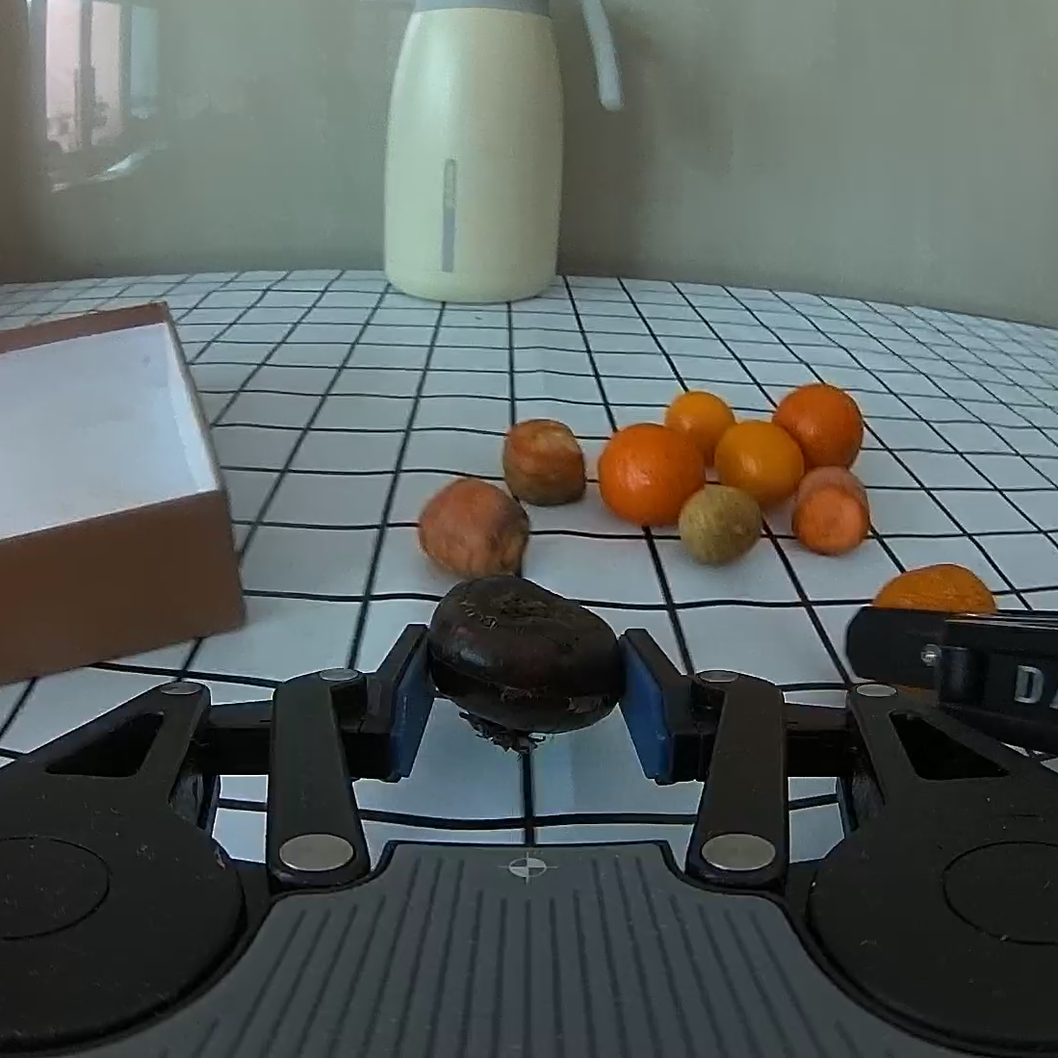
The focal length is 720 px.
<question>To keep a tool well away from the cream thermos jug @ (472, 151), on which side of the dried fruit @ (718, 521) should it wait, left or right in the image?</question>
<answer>right</answer>
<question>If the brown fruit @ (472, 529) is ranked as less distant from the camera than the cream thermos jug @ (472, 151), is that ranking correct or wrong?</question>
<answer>correct</answer>
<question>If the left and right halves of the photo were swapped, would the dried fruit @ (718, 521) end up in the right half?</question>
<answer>no</answer>
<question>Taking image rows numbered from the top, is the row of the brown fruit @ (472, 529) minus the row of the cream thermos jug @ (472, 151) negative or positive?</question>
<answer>positive</answer>
